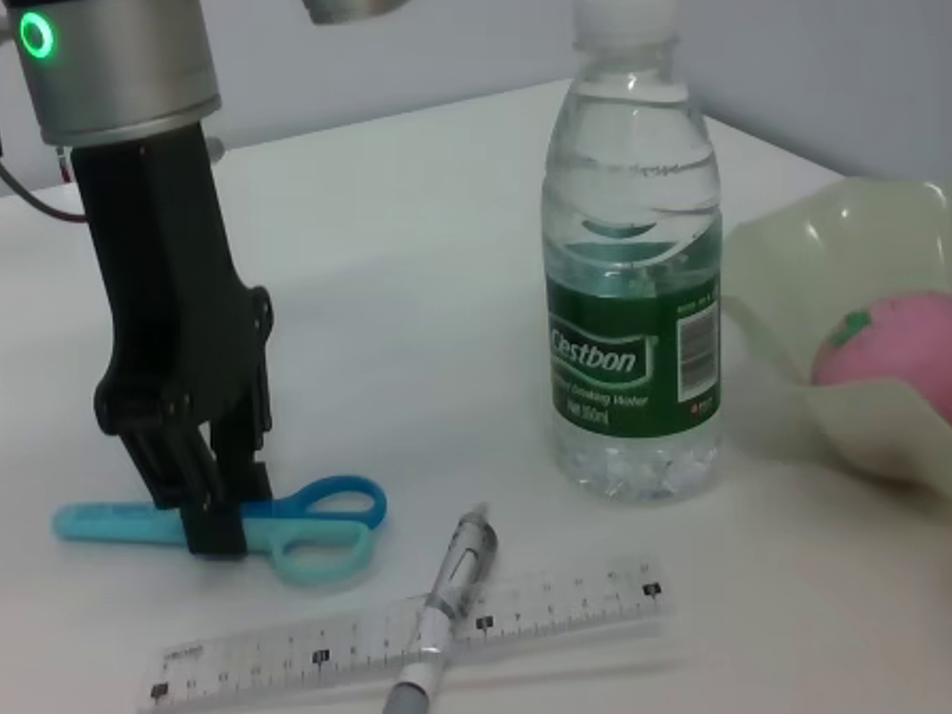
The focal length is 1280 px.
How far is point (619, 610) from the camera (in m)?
0.373
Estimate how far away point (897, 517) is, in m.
0.434
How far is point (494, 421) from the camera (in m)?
0.513
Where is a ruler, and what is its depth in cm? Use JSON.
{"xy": [368, 644], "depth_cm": 38.6}
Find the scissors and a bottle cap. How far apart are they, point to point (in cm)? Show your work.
Scissors: pixel (283, 523), depth: about 44.7 cm
Bottle cap: pixel (623, 9), depth: about 39.2 cm
Offset in the image plane: about 20.0 cm
Depth offset = 44.7 - 39.2 = 5.5 cm
Distance = sqrt(offset in the image plane^2 + depth offset^2) = sqrt(20.0^2 + 5.5^2) = 20.7 cm
